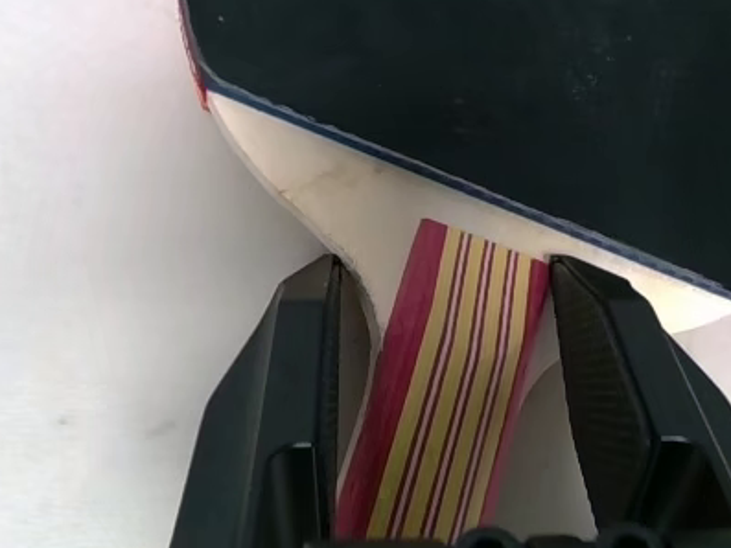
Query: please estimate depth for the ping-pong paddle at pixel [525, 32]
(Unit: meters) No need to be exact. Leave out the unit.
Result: 0.14
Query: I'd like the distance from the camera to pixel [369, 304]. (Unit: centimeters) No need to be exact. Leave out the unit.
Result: 14
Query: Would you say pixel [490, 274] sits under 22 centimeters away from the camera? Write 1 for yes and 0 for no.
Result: 1
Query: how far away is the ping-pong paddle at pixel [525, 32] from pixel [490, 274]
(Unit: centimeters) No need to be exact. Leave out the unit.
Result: 5
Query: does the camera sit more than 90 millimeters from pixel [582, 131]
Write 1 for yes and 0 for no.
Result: 1
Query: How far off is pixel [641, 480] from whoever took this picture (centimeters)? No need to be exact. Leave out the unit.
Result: 9
